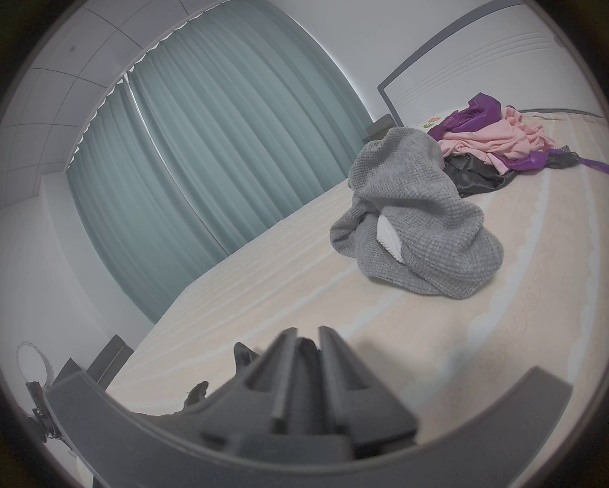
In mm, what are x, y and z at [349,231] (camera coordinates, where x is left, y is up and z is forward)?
(-71, 20, 257)

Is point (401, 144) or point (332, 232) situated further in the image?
point (332, 232)

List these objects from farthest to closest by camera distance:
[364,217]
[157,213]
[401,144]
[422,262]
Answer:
[157,213], [364,217], [401,144], [422,262]

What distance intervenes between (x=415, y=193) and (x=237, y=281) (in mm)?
466

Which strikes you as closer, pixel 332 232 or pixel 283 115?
pixel 332 232

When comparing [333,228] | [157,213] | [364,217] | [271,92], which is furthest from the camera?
[157,213]

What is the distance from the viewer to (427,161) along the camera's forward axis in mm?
115

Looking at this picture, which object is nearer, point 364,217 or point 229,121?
point 364,217

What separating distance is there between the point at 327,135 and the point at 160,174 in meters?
1.50

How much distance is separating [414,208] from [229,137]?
1450 mm

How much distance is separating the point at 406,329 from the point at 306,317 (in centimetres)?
10.8

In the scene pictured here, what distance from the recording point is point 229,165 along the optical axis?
1.18 metres

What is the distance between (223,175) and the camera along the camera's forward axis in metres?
1.19

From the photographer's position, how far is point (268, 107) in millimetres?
1061

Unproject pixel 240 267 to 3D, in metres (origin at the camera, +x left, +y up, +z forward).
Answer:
(0.241, -0.088, 0.591)

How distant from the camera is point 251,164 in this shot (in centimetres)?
119.8

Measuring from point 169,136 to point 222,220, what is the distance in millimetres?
913

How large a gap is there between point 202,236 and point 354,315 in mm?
1528

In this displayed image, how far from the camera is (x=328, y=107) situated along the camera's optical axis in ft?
3.76

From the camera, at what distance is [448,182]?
0.10m

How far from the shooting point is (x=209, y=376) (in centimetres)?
16.3

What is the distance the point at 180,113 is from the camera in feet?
3.12

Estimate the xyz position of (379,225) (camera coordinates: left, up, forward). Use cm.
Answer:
(-8.2, 2.0, 17.0)
